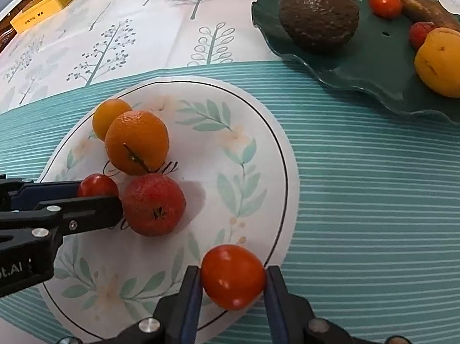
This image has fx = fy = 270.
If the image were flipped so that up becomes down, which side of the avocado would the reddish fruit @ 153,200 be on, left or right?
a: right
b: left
b: left
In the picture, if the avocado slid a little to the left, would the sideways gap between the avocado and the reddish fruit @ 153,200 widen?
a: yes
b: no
b: no
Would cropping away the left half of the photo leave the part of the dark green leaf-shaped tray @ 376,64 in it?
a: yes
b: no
a: yes
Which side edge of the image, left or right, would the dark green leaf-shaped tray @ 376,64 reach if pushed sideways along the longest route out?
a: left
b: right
a: left
